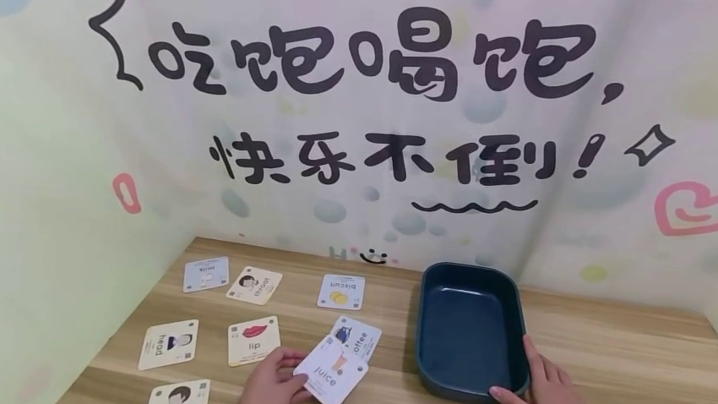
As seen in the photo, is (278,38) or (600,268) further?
(600,268)

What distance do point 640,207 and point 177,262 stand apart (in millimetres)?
846

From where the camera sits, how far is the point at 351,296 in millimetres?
769

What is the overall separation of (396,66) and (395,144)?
138mm

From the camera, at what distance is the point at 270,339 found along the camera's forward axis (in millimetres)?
699

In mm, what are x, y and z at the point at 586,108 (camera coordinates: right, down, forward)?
(301, -135, 510)

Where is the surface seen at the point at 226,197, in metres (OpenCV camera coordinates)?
(-0.249, -0.010, 0.777)

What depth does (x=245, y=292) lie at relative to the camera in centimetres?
77.6

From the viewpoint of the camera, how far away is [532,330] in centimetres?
75.0

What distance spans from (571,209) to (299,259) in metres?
0.52

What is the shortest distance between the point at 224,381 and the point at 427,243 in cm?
40.6

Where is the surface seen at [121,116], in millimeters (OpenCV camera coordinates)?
(-334, -132, 570)

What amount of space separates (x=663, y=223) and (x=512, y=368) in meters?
0.35

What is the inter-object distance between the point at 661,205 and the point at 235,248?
0.78 m

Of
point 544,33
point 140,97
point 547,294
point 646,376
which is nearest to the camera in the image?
point 544,33

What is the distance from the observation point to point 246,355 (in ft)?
2.22

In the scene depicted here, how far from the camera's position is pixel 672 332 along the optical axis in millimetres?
728

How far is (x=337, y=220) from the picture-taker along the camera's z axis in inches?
30.09

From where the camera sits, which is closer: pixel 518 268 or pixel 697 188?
pixel 697 188

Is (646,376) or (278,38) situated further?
(646,376)

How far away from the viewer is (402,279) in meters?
0.81

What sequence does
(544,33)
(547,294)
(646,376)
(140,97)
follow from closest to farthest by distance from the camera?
(544,33) < (140,97) < (646,376) < (547,294)

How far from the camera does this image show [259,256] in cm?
84.9
